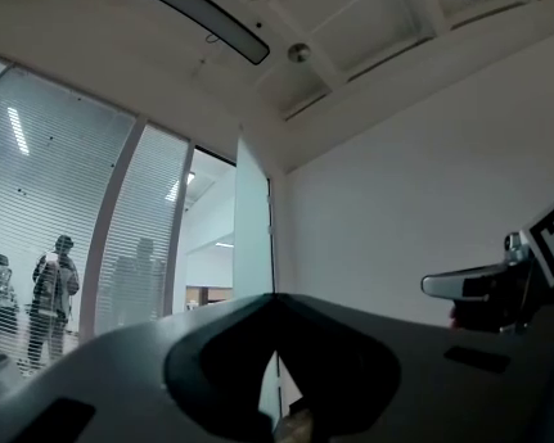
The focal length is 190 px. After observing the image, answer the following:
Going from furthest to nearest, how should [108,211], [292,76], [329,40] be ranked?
[292,76] > [329,40] > [108,211]

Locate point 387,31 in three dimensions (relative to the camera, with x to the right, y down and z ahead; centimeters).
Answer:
(132.6, -220.9, 145.4)

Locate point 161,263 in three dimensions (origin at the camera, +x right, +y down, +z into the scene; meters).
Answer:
(-0.714, 0.276, 1.102)

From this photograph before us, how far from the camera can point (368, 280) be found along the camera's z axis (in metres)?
1.43

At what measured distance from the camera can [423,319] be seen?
1089 mm

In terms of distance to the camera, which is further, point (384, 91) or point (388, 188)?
point (384, 91)

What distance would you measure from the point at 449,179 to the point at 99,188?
7.594 feet

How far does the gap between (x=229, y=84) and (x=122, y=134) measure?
1582mm

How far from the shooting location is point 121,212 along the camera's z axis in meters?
0.98

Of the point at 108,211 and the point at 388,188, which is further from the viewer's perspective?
the point at 388,188

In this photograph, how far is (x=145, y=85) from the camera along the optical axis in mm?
1207

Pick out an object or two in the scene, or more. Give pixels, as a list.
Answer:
- door [252,225]

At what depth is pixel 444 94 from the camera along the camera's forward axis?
1.15 meters

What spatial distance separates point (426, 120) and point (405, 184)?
61.8 cm

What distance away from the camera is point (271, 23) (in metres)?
1.41

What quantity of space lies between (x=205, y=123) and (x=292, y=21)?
4.895 feet

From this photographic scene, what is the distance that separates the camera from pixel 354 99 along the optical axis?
196.1 centimetres

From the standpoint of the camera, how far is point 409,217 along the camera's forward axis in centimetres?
128.9
